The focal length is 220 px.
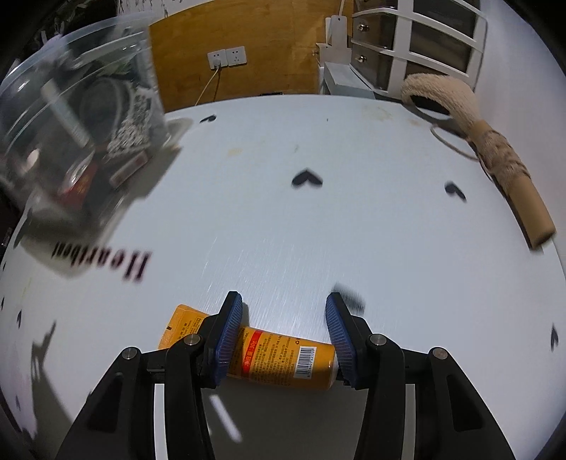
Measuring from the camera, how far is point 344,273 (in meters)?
0.138

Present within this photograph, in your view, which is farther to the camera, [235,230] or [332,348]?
[235,230]

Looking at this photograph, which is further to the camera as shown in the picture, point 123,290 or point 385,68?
point 385,68

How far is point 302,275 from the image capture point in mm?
140

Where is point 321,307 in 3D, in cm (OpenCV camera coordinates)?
(2.2, 3.8, 12.7)

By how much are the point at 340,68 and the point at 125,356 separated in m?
0.707

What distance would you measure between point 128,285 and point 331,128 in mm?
275

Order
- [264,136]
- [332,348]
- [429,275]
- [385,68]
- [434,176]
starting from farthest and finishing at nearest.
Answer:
[385,68] > [264,136] > [434,176] > [429,275] > [332,348]

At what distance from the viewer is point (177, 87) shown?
0.746 metres

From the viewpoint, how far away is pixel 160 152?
0.826 ft

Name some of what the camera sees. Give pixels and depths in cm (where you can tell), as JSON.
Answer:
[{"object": "wall socket", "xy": [230, 55]}, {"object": "orange tube", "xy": [279, 357], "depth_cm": 8.9}, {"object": "container", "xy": [71, 105]}]

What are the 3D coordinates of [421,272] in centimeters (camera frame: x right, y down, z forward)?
(9.6, 2.0, 13.2)

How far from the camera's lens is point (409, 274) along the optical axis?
133 mm

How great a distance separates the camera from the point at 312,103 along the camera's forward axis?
29.4 cm

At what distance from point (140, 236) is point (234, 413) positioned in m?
0.165

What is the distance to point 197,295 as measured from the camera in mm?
136

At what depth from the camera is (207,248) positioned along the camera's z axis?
157 millimetres

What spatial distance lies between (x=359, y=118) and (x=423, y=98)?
0.163 metres
